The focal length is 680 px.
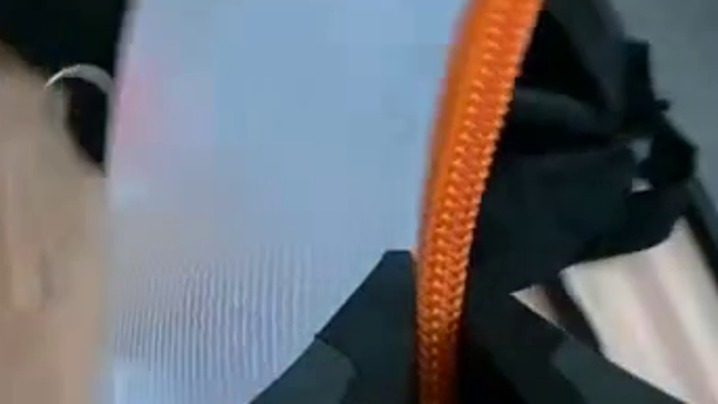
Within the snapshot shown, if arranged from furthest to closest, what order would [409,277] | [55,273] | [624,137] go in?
[624,137], [55,273], [409,277]

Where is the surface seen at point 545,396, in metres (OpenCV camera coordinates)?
(0.017, 0.018, 0.063)

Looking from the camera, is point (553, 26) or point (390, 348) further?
point (553, 26)

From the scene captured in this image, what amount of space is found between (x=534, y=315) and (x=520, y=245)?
313 mm

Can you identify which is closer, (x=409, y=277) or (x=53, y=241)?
(x=409, y=277)

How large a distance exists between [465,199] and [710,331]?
20.51 inches

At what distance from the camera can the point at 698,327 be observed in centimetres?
52.4

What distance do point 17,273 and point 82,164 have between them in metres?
0.071

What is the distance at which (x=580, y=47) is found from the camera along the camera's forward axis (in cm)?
43.1

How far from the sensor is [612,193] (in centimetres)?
42.4

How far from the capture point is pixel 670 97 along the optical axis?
222.7cm

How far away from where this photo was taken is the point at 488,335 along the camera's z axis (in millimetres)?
76

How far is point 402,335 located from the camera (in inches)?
2.98

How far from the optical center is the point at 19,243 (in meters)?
0.361

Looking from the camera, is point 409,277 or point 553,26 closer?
point 409,277

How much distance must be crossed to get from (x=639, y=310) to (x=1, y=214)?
43.3cm

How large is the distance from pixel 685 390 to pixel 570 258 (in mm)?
163

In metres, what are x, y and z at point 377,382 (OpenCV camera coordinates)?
(0.002, 0.017, 0.066)

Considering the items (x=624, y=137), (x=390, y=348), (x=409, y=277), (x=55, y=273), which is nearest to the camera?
(x=390, y=348)

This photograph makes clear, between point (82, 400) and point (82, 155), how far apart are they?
13.7cm

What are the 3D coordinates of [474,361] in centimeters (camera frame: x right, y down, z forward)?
(1.3, 1.7, 7.6)

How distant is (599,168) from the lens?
0.416 meters

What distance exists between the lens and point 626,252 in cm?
50.8
